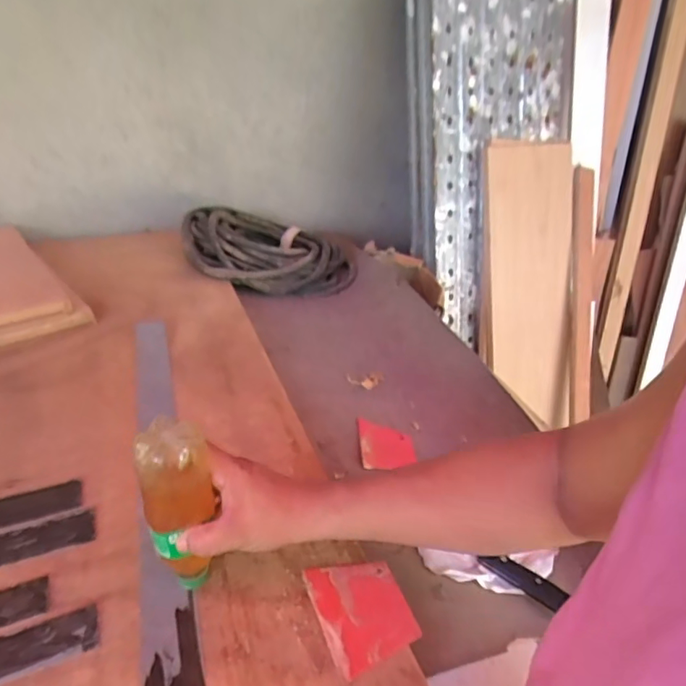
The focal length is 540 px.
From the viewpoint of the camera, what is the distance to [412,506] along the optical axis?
18.14 inches

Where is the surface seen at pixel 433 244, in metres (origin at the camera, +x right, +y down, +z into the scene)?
(0.206, -0.223, 1.261)

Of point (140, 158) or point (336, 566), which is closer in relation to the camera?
point (336, 566)

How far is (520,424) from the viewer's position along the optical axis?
804 mm

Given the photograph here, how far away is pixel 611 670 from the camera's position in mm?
217

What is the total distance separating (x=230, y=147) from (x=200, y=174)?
0.100m

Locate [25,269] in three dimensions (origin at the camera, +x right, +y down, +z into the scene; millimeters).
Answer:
(-598, -137, 1021)

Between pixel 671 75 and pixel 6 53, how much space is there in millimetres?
1620

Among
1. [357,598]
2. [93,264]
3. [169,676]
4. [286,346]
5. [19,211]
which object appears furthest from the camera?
[19,211]

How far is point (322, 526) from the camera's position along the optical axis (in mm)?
458

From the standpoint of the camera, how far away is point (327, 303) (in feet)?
3.739

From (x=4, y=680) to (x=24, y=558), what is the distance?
4.96 inches

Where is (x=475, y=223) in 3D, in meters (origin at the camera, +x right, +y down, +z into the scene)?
(0.311, -0.277, 1.294)

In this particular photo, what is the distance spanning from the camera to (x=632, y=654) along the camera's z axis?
210 millimetres

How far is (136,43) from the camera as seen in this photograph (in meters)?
1.152

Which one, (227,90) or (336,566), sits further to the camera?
(227,90)

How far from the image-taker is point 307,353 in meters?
0.925

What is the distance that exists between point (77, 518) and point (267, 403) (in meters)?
0.270

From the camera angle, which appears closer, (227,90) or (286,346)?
(286,346)

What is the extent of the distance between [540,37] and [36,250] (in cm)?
113.3

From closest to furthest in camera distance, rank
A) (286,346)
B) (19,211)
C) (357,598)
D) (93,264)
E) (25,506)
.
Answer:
(357,598), (25,506), (286,346), (93,264), (19,211)

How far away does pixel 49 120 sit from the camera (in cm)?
118.3

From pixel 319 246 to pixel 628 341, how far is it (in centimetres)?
107.7
